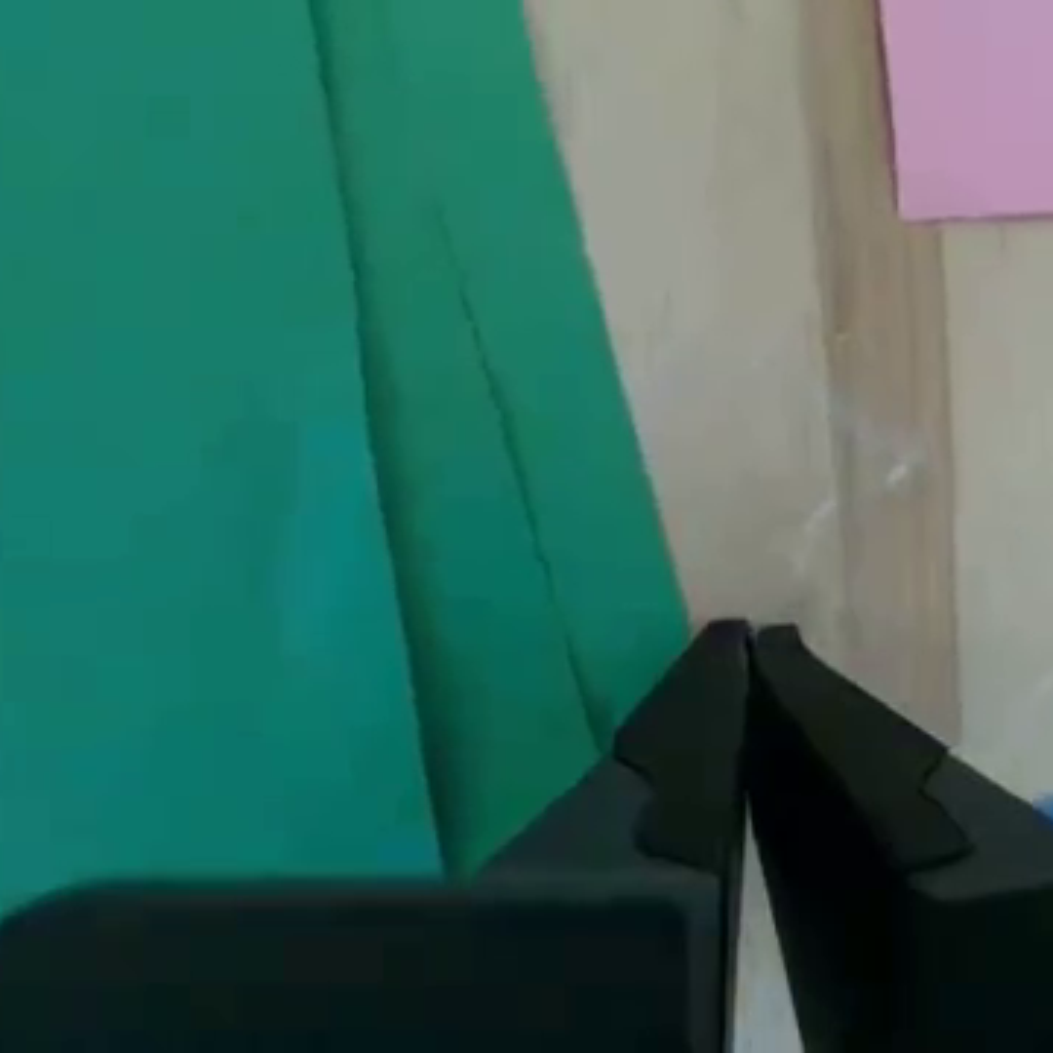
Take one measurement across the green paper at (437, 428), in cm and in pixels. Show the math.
Physical span ≈ 1.4 cm
Endpoints: (373, 440), (503, 416)
Span in the image = √((503 − 373)² + (440 − 416)²) = 132 px
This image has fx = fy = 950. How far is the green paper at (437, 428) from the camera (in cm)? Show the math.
Depth = focal length × physical span ÷ span in the image = 950 × 1.4 ÷ 132 = 10.1 cm
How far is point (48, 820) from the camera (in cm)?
10.5
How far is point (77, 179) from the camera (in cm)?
9.9
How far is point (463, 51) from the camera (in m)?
0.099
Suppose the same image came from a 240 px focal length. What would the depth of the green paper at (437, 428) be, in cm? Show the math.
Depth = focal length × physical span ÷ span in the image = 240 × 1.4 ÷ 132 = 2.5 cm
